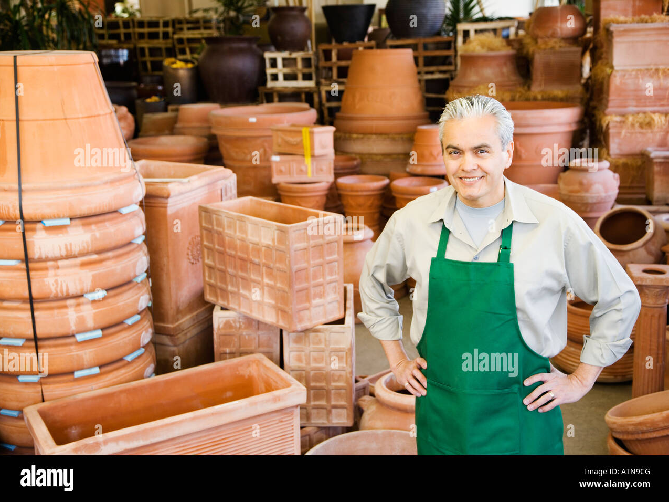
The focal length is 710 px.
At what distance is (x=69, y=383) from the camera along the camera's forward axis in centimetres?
286

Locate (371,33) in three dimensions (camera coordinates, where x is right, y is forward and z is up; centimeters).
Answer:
(47, 889, 271)

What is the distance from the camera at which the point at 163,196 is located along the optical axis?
330 centimetres

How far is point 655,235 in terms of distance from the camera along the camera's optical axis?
4.17 metres

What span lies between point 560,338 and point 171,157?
13.4ft

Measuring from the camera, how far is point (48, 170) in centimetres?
268

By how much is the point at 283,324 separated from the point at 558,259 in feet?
4.81

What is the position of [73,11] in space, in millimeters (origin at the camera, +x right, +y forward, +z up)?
(-2407, 6573, 2211)

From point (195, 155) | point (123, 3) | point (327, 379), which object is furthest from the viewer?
point (123, 3)

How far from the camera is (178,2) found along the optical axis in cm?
1054

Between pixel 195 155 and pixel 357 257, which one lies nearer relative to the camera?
pixel 357 257

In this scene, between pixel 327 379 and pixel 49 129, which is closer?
pixel 49 129

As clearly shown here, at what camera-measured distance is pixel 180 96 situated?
7642 mm

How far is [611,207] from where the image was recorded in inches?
186

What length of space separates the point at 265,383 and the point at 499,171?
1.52m

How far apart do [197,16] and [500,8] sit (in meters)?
5.05

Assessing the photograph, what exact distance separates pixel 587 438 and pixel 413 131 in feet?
11.2

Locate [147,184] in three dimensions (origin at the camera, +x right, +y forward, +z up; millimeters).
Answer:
(-874, 3331, 311)

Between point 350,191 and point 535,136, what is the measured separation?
57.3 inches

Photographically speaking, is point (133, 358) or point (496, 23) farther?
point (496, 23)

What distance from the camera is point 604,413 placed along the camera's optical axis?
3.67 metres

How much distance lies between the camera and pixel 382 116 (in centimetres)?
614

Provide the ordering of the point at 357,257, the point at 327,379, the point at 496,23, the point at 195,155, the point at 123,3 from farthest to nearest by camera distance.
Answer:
the point at 123,3, the point at 496,23, the point at 195,155, the point at 357,257, the point at 327,379
